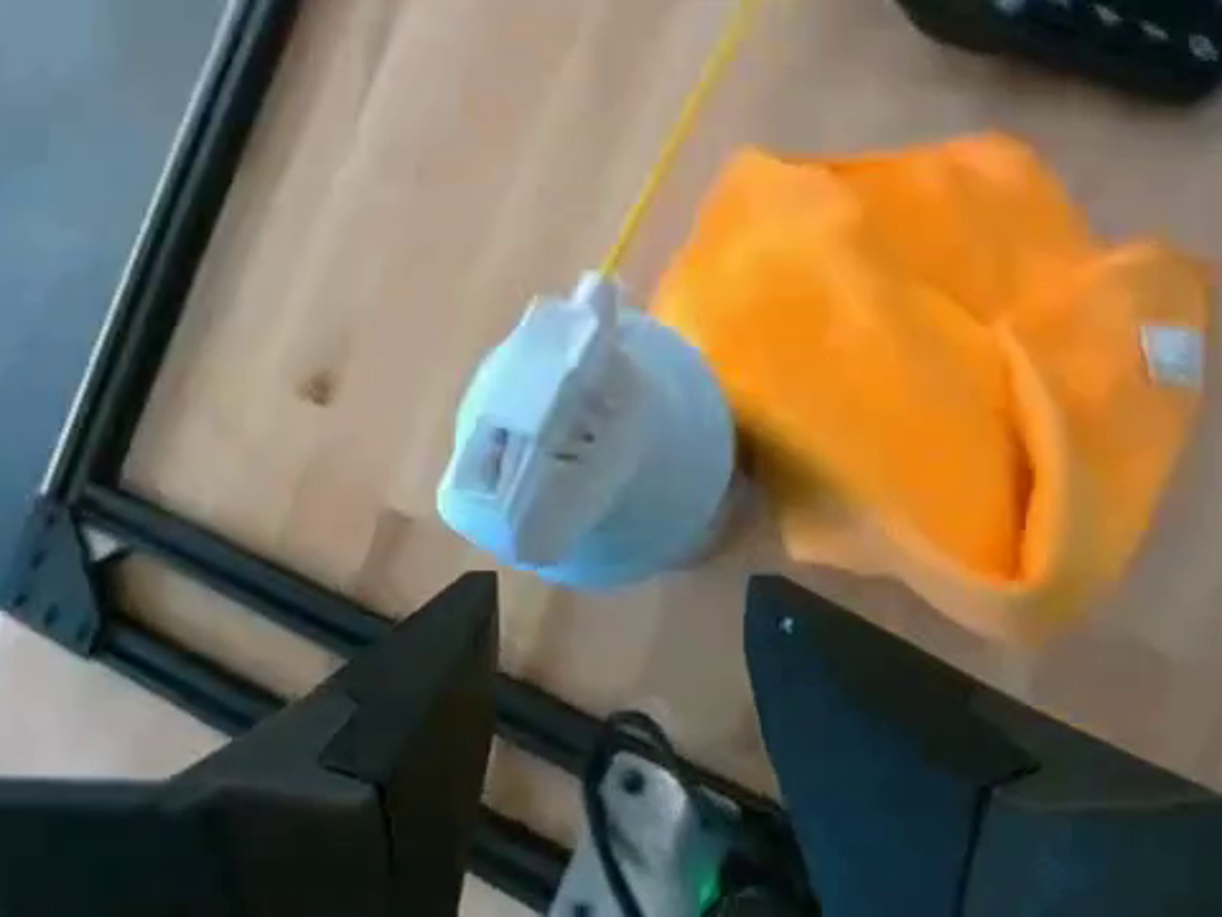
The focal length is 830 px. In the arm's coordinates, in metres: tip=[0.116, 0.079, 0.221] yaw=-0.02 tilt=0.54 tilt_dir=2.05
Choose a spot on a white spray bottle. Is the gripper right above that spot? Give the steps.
White spray bottle: pixel (576, 472)
Spot straight below the gripper: (729, 577)
Gap right in the image ≈ -0.015 m
Gap up in the image ≈ 0.022 m
Image right, in the arm's axes = (cos(yaw), sin(yaw)) = (cos(-0.02), sin(-0.02)) = (1.000, -0.020)
Image up, in the arm's axes = (-sin(yaw), cos(yaw)) = (0.020, 1.000)
Move = gap right × image right + gap up × image up = -0.015 × (1.000, -0.020) + 0.022 × (0.020, 1.000) = (-0.015, 0.022) m
Goal = tip + move = (0.116, 0.079) + (-0.015, 0.022) = (0.101, 0.101) m
Length of the move = √((-0.015)² + 0.022²) = 0.027 m
Lined up (within 0.02 m)? 0.027 ≥ 0.02, so no
